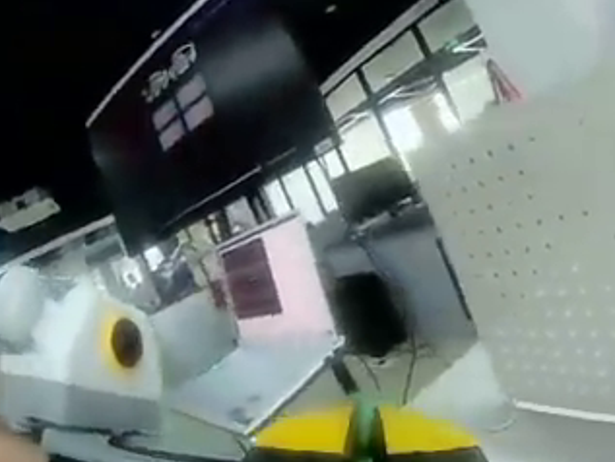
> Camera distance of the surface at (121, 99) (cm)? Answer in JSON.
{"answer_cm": 79.0}
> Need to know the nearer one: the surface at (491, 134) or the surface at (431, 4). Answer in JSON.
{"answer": "surface at (491, 134)"}
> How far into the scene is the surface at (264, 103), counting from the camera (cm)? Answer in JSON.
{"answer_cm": 60.4}
